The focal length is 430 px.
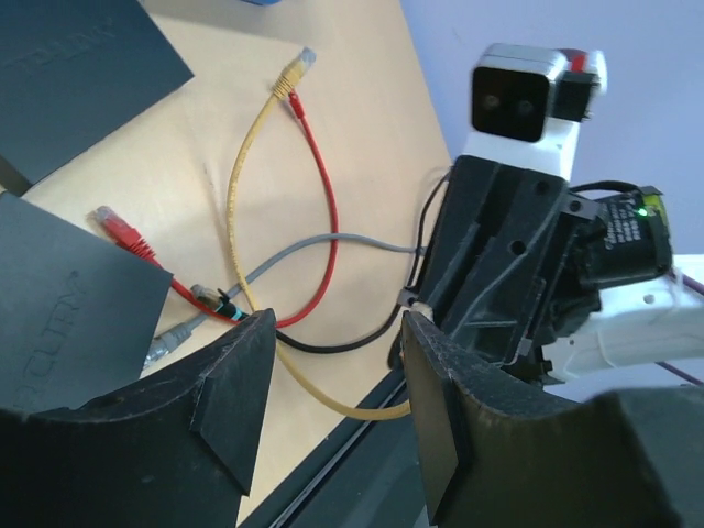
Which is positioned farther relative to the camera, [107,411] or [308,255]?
[308,255]

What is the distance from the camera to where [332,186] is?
1.617ft

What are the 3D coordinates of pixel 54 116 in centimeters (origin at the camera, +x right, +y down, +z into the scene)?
(-16.9, -8.7, 23.9)

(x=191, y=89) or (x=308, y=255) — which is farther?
(x=308, y=255)

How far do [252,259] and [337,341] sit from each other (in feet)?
0.415

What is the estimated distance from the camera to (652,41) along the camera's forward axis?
649mm

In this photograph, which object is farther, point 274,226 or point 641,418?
point 274,226

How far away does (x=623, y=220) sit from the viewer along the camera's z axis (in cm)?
26.2

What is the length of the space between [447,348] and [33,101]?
26.0 centimetres

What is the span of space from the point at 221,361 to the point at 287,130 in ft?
1.289

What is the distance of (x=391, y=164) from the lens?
629mm

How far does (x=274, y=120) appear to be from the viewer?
434 mm

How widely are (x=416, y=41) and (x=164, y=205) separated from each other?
2.283 feet

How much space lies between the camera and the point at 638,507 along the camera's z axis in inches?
1.24

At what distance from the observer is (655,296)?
0.331 metres

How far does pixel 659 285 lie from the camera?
33.1cm

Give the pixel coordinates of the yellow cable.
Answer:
[239,162]

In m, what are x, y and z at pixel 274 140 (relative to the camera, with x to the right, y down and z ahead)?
(-0.080, -0.130, 0.429)
